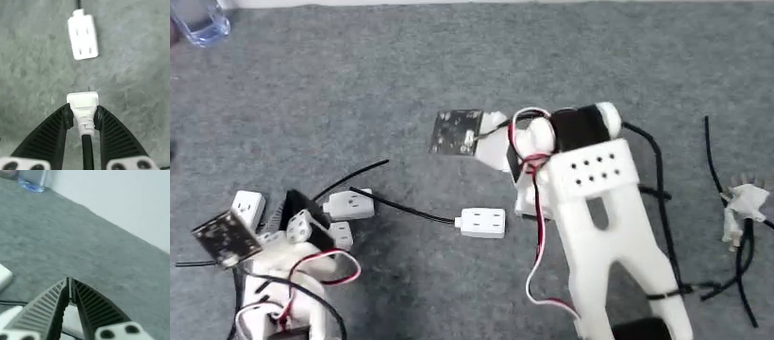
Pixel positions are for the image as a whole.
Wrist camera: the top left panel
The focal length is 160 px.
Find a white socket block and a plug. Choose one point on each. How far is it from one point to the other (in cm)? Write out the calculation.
White socket block: at (83, 34), depth ≈ 20.4 cm
Plug: at (82, 101), depth ≈ 13.1 cm
Difference in the image plane ≈ 7.6 cm
Depth difference = 20.4 − 13.1 = 7.3 cm
Straight-line distance = √(difference in the image plane² + depth difference²) = √(7.6² + 7.3²) = 10.5 cm
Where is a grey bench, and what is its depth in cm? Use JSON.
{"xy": [147, 71], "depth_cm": 24.1}
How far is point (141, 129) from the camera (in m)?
0.282
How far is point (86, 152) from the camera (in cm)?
10.4
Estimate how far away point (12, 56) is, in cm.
20.8
